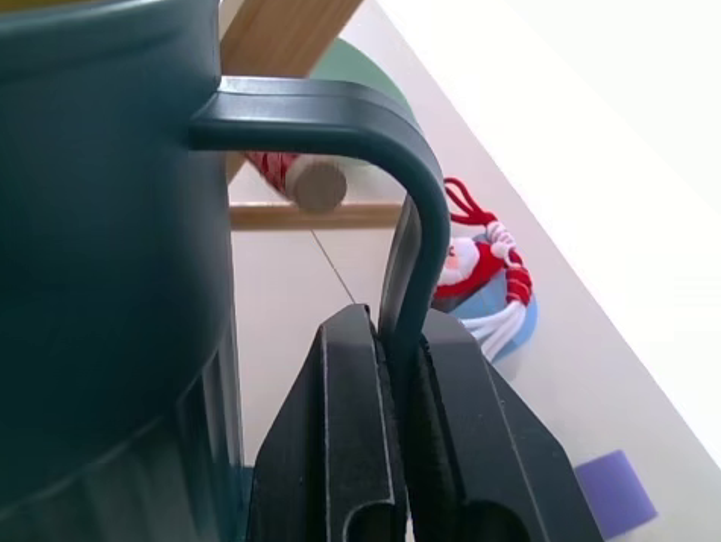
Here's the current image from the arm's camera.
The spot at pixel 507,386 lies at a distance from the thin handle bar at 403,254 of about 2.0 centimetres.
The spot at pixel 316,129 has a depth from the camera of 6.6 centimetres.
The z-distance from the camera to the thin handle bar at 403,254 is 7.4 centimetres.
